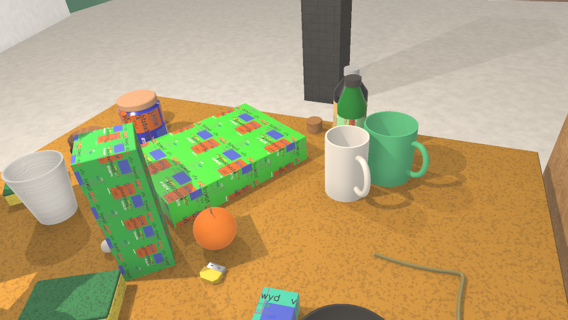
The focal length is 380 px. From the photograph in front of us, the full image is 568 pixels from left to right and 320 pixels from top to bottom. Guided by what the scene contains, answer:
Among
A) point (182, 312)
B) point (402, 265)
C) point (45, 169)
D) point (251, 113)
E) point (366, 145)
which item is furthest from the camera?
point (251, 113)

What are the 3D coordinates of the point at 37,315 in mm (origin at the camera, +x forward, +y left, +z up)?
(464, 305, -192)

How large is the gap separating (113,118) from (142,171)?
0.591 metres

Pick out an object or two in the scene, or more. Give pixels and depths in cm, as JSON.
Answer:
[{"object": "box", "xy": [123, 199], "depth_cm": 47.0}, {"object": "cup", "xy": [44, 189], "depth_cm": 60.4}, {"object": "jar", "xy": [142, 114], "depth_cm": 76.2}, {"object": "mug", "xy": [393, 150], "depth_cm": 63.2}]

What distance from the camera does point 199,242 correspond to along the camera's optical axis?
21.89 inches

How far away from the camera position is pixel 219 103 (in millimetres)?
2464

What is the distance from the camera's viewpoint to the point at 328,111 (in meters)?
2.281

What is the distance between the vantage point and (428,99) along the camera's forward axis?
2329 millimetres

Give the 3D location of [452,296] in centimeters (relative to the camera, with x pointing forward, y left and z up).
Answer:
(48.8, -21.8, -17.7)

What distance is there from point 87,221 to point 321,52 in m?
1.800

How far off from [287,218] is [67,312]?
331 mm

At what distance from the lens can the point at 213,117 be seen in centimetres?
82.4

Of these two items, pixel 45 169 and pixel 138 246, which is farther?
pixel 45 169

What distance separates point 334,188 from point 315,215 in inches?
2.25

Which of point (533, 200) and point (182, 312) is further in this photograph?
point (533, 200)

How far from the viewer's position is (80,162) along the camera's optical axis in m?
0.426

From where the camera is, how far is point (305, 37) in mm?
2187

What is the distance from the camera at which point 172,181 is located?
25.26 inches
